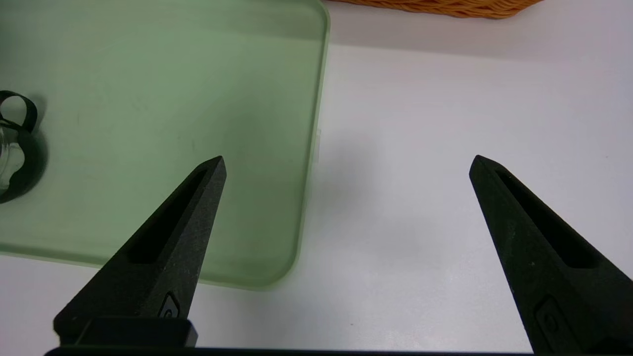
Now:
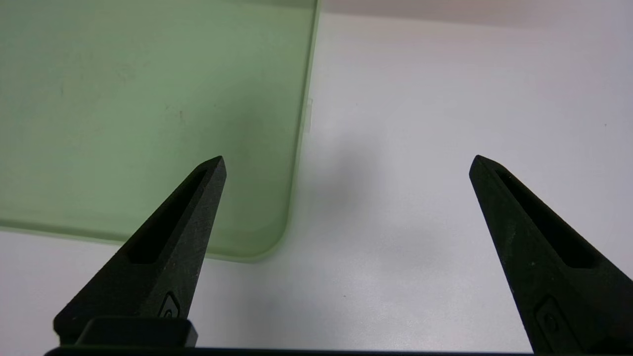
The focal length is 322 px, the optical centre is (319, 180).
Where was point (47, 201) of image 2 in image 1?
[65, 228]
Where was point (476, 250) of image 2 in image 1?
[484, 278]
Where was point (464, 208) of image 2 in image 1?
[472, 236]
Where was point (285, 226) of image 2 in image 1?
[297, 254]
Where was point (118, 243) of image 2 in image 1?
hidden
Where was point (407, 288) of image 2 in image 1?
[417, 315]
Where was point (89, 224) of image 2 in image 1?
[106, 251]
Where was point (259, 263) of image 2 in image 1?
[272, 291]
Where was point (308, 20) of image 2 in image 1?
[318, 49]
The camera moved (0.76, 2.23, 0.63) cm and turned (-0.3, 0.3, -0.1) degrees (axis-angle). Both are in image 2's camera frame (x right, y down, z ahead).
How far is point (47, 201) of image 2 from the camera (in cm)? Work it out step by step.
In image 1: (65, 228)
Lens distortion: small
Corrected for the turn = (65, 228) rotated by (0.3, -0.3, 0.1) degrees = (62, 226)
Parallax in y = 226 - 201 = 25 px
Pixels from centre = 226 - 180 = 46 px
Depth = (focal length · move down - pixels from centre · move ahead) / parallax = (322 · 2.23 - 46 · 0.63) / 25 = (718.06 - 28.98) / 25 = 689.08 / 25 = 27.6 cm
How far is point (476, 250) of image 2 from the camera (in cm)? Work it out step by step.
In image 1: (484, 278)
Lens distortion: small
Corrected for the turn = (484, 278) rotated by (0.3, -0.3, 0.1) degrees = (481, 276)
Parallax in y = 276 - 250 = 26 px
Pixels from centre = 276 - 180 = 96 px
Depth = (focal length · move down - pixels from centre · move ahead) / parallax = (322 · 2.23 - 96 · 0.63) / 26 = (718.06 - 60.48) / 26 = 657.58 / 26 = 25.3 cm
